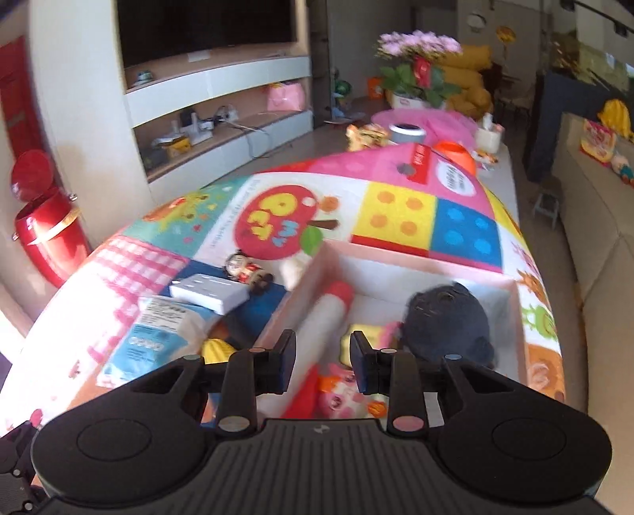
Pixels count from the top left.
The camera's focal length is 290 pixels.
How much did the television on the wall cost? The price of the television cannot be determined from the photo.
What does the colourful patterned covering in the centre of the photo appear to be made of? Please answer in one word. Fabric
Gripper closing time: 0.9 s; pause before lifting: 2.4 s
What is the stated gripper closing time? 0.9 s
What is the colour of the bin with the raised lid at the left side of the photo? Red
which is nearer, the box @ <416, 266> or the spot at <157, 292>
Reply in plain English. In the comparison between the box @ <416, 266> and the spot at <157, 292>, the closer to the camera is the box @ <416, 266>.
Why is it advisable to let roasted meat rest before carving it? Resting helps the meat retain its juices when it is carved.
